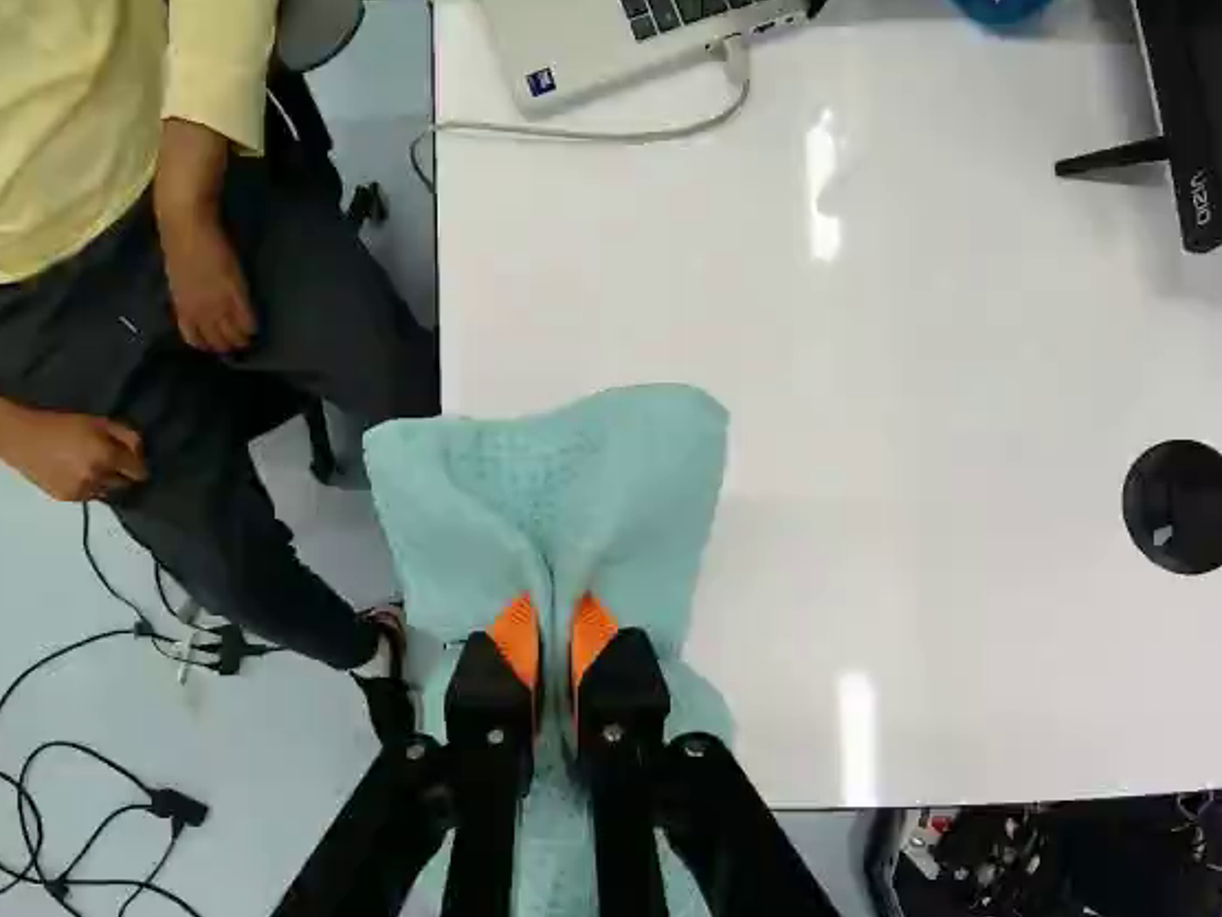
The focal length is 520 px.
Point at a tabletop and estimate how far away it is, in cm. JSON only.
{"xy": [882, 458], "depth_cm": 35.0}
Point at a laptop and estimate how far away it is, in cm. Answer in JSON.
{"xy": [642, 27], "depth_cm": 37.2}
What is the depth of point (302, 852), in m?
1.149
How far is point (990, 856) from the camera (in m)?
0.864
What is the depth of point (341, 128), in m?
1.216
